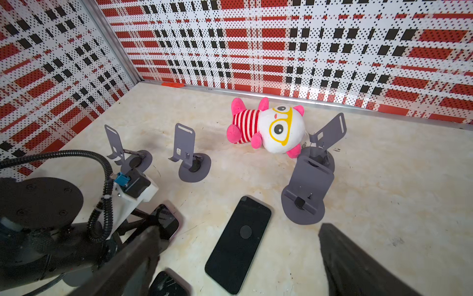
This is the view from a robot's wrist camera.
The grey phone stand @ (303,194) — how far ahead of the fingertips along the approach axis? 16.2cm.
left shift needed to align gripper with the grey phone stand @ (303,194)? No.
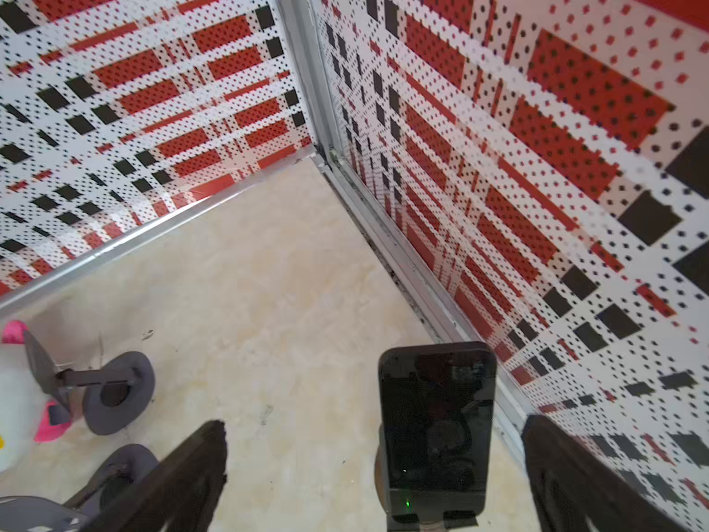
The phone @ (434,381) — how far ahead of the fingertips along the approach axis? 7.4cm.
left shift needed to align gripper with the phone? No.
